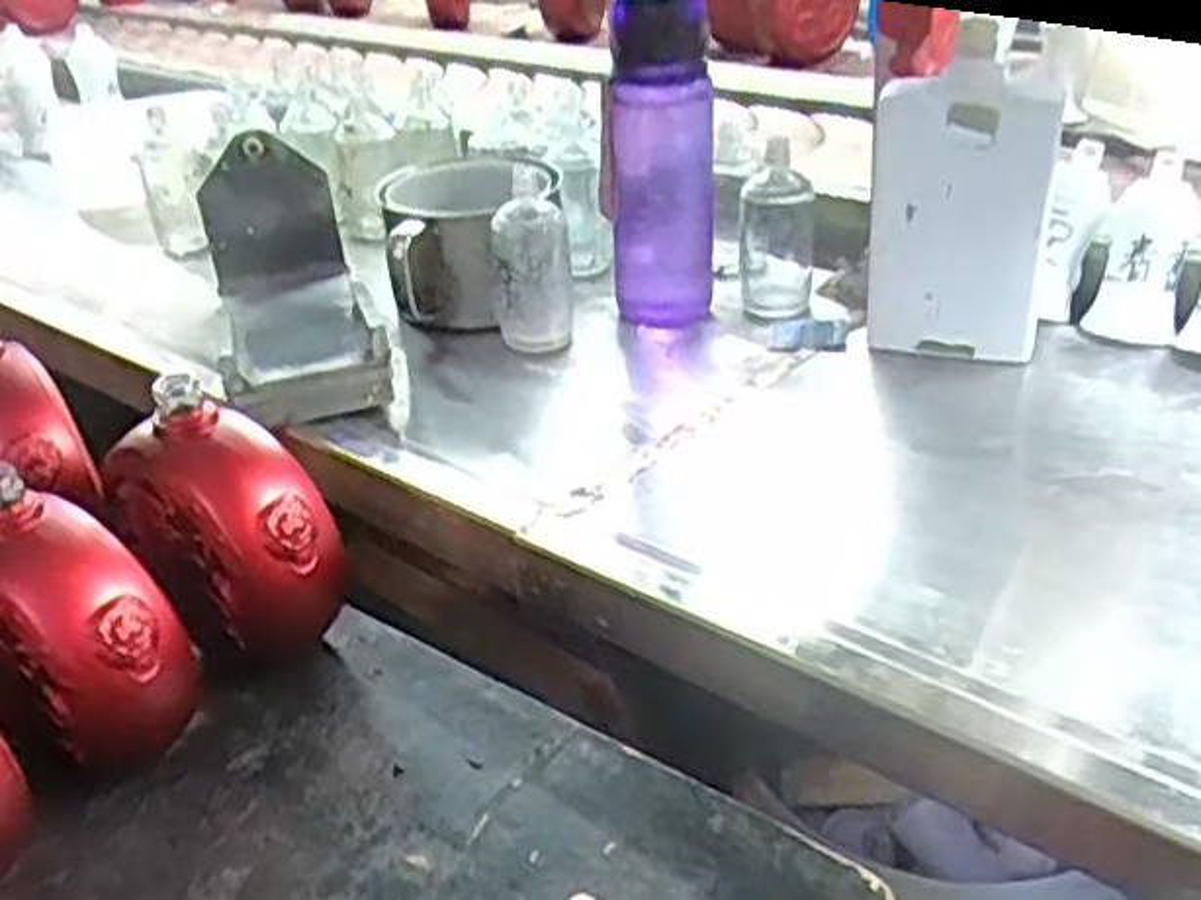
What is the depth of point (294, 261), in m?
0.790
